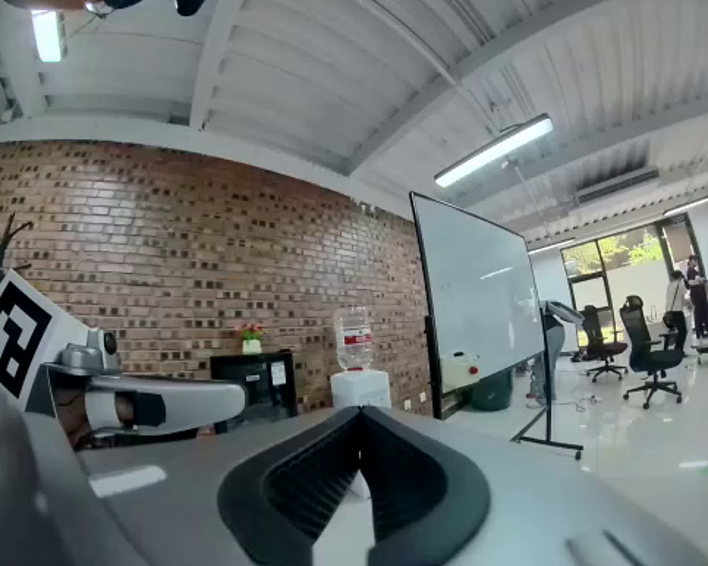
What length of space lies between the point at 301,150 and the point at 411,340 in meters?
2.015

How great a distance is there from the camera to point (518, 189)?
2339 millimetres

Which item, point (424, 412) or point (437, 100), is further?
point (424, 412)

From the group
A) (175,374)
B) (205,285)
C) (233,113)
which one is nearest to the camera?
(175,374)

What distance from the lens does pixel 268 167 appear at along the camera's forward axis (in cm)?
152.9

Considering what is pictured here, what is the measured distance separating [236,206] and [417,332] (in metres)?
1.847

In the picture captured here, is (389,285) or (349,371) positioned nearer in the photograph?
(349,371)

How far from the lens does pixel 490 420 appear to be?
1.682m

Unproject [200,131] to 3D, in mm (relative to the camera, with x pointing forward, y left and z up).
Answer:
(1264, 1108, 1099)

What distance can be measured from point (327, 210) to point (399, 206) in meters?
0.992

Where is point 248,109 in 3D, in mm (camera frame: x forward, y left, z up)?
(1350, 789, 1292)

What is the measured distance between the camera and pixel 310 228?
1622 mm

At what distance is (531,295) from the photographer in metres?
1.164

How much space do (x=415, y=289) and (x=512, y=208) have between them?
215.9 centimetres

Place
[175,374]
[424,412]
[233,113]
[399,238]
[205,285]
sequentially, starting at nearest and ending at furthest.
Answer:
[175,374] → [205,285] → [233,113] → [424,412] → [399,238]

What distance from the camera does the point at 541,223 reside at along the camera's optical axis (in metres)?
2.766

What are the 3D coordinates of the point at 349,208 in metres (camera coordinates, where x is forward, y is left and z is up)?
(1.917, 0.042, 0.654)

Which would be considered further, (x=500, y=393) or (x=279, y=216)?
(x=500, y=393)

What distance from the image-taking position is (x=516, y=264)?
1.164m

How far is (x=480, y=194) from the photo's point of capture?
2432mm

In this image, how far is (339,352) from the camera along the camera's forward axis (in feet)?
4.293

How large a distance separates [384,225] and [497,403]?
7.300 ft

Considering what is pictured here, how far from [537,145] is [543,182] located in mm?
729
